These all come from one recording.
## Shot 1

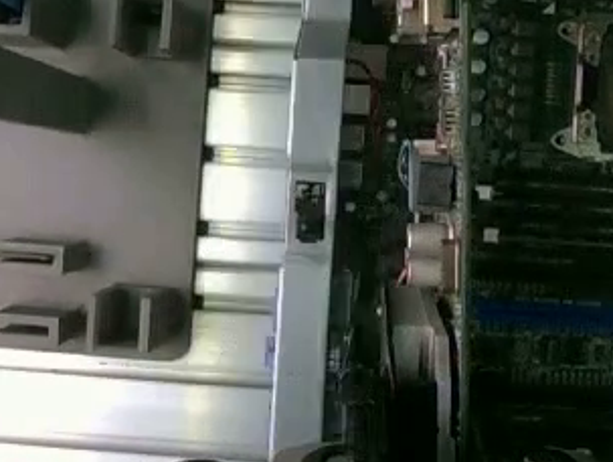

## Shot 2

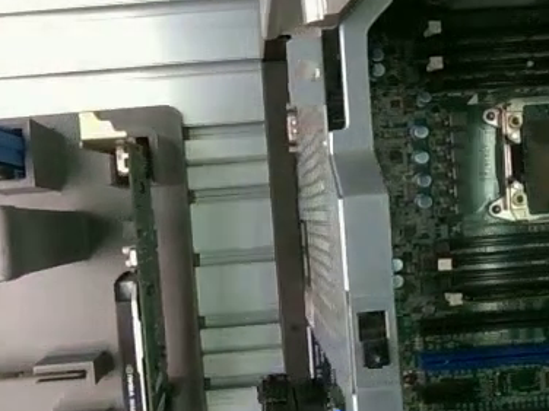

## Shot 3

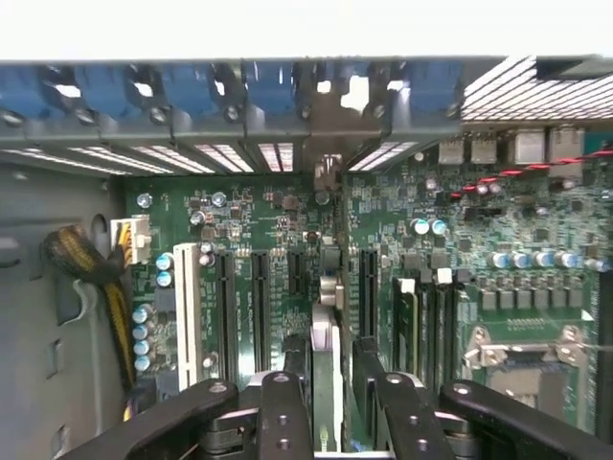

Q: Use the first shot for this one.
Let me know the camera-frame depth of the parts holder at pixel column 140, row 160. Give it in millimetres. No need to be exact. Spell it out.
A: four hundred twenty-nine millimetres
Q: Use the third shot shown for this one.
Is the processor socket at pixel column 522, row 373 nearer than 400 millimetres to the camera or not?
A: yes
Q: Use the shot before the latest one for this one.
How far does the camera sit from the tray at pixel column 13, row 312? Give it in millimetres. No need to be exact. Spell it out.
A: three hundred forty-seven millimetres
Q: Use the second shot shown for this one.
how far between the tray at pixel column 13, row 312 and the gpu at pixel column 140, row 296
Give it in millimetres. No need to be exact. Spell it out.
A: one hundred twenty-two millimetres
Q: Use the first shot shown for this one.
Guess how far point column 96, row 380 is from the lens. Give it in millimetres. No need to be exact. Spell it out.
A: four hundred forty-four millimetres
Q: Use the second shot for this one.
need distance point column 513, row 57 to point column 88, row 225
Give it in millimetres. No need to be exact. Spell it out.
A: two hundred seventy-five millimetres
